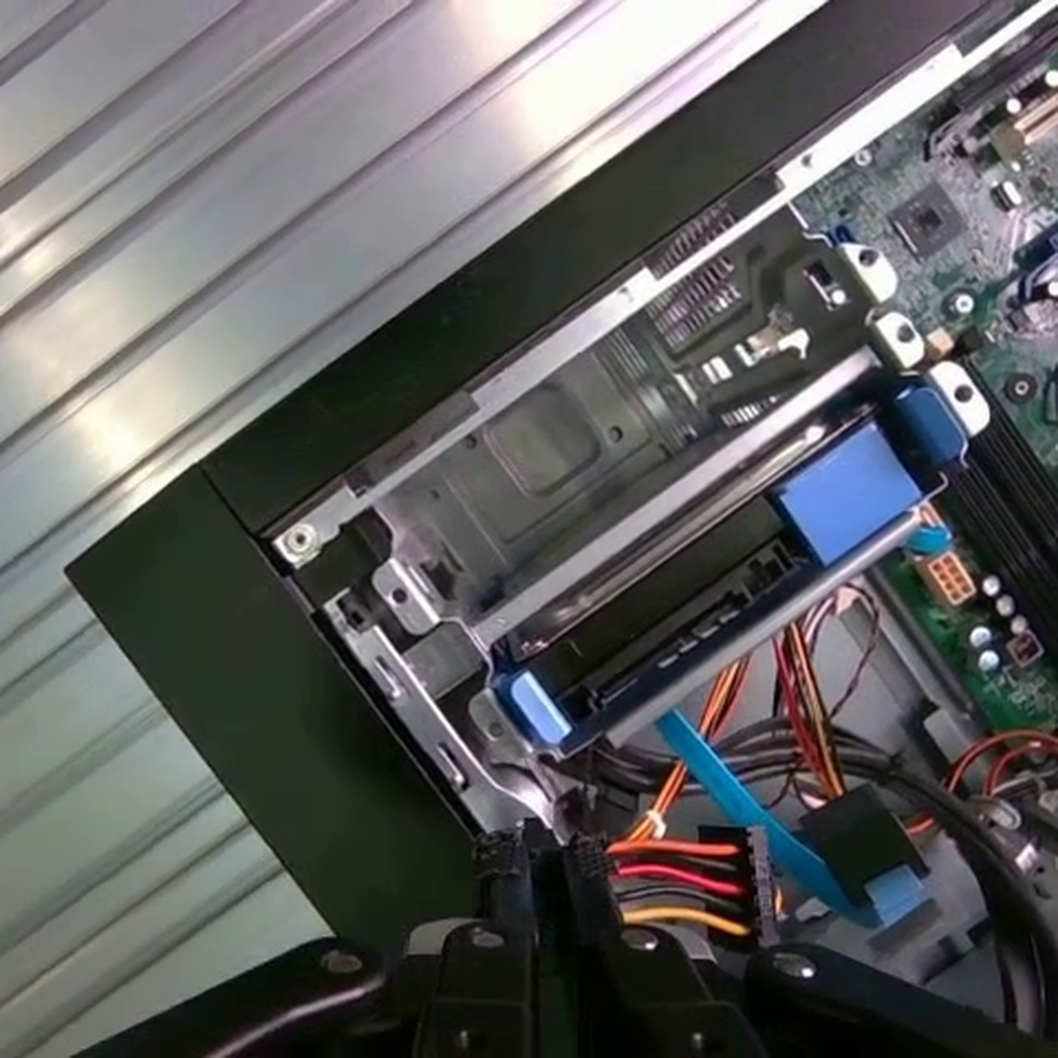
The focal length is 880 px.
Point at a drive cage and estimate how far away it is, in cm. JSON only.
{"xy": [560, 441], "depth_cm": 34.6}
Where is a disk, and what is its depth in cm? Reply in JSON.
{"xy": [660, 635], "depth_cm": 19.6}
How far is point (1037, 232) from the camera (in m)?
0.328
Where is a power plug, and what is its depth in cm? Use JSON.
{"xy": [757, 873], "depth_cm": 18.7}
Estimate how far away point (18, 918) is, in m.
0.356
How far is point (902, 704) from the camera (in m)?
0.347
